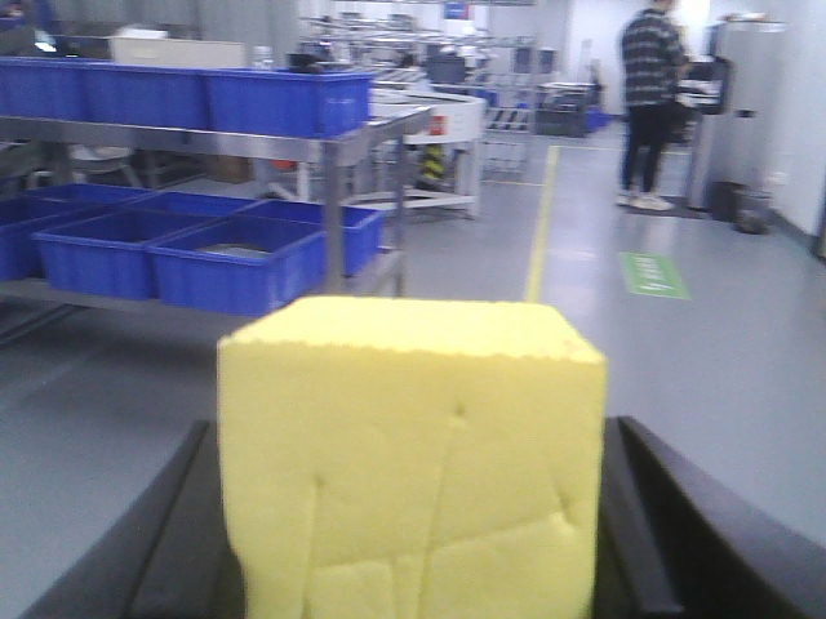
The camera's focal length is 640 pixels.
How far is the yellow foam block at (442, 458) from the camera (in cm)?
8.1
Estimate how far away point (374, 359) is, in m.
0.077
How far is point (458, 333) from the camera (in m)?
0.084
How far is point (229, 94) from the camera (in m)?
1.670
